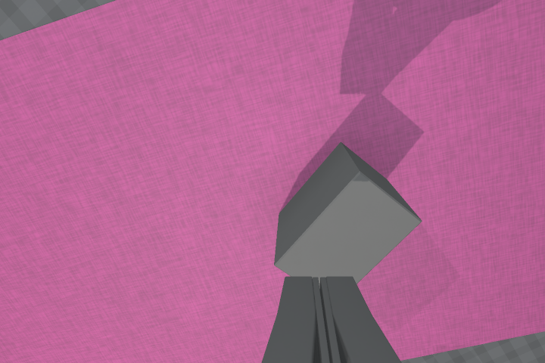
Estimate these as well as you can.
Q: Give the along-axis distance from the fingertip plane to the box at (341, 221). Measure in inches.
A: 2.4 inches.
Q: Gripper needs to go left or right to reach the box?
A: Right.
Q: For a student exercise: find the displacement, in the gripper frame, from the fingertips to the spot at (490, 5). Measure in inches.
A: Right: 4.4 inches / up: 4.4 inches / forward: 5.1 inches.
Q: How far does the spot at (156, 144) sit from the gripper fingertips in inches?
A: 6.6 inches.
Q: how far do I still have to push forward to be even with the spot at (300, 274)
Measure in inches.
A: 2.4 inches.
